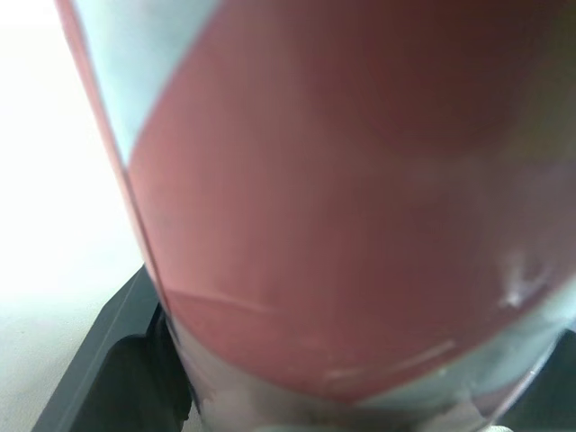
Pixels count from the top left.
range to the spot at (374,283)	4 in
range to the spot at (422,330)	3 in
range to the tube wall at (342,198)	4 in
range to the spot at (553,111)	5 in
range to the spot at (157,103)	4 in
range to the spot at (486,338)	4 in
